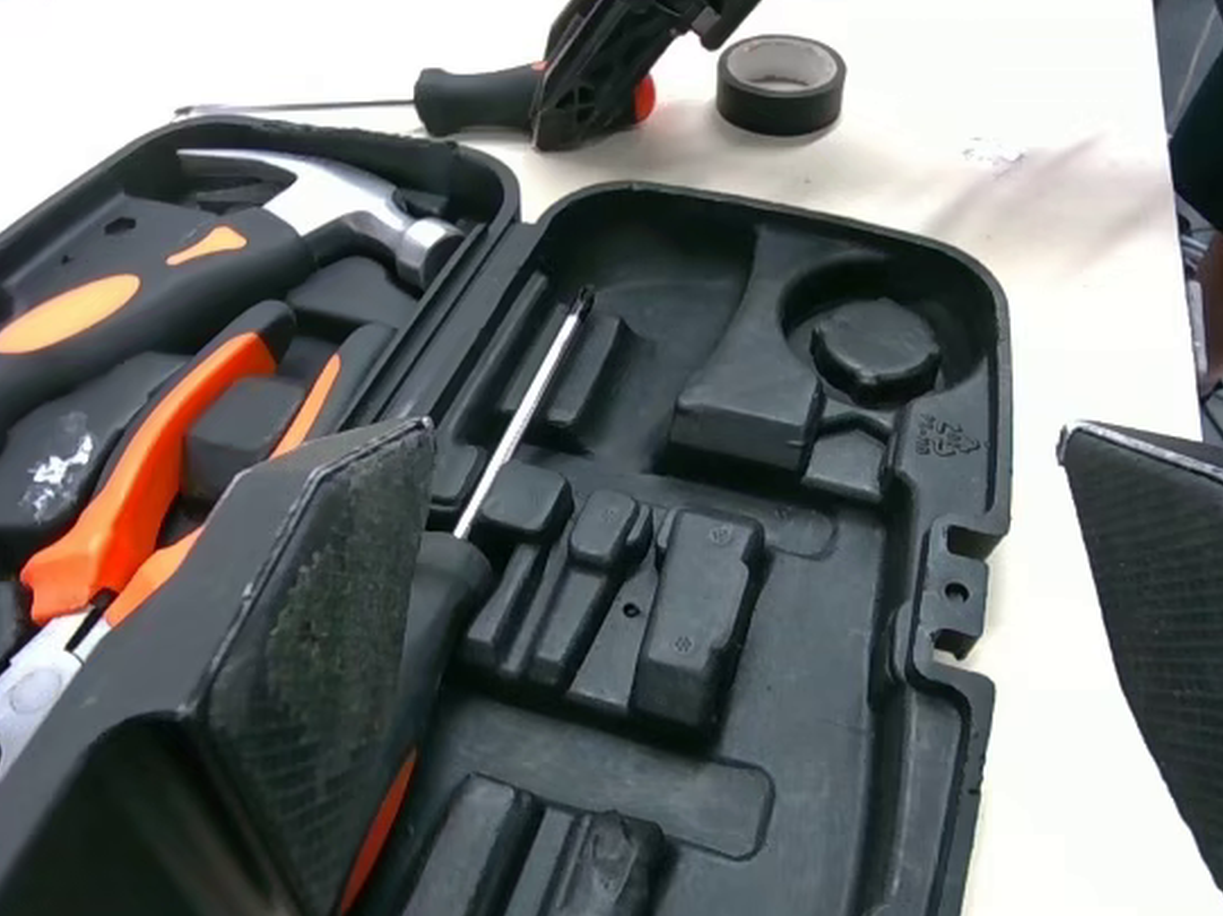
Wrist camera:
**Question:** Ignore everything else; how wide is the tape roll at (778, 80)?
**Answer:** 5.2cm

